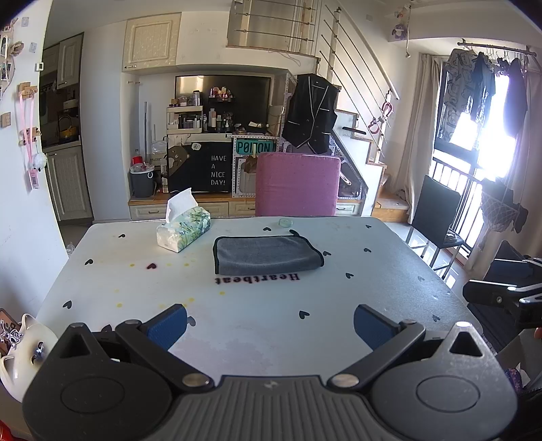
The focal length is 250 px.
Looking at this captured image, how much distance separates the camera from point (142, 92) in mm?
1932

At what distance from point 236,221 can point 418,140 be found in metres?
2.826

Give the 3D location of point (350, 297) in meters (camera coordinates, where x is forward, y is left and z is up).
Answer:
(0.609, -0.204, -0.127)

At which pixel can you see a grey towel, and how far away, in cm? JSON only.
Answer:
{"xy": [266, 254], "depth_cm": 71.7}

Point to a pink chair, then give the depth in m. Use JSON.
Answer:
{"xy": [297, 183], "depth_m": 2.079}

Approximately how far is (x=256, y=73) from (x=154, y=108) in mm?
1069

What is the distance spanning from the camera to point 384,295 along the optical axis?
24.34 inches

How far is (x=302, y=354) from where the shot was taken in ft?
1.507

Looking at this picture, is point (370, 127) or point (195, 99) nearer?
point (195, 99)

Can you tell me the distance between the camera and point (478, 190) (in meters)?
1.980

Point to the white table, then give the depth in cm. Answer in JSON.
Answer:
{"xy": [258, 316], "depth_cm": 53.5}

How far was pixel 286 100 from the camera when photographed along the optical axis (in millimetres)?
1876

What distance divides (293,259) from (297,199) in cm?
151.5

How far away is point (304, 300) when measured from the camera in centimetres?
58.9

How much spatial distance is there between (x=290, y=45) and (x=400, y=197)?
7.498ft

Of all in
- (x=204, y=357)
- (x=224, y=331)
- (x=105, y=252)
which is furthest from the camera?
(x=105, y=252)

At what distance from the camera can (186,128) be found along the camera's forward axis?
6.439 feet

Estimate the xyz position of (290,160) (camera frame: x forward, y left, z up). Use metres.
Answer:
(1.981, -0.167, 0.709)

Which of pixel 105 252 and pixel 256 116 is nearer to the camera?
pixel 105 252

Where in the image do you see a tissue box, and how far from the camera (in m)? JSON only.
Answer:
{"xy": [182, 229], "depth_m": 0.693}

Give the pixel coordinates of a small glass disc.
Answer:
(285, 222)

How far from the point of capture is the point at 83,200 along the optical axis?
1.971 metres
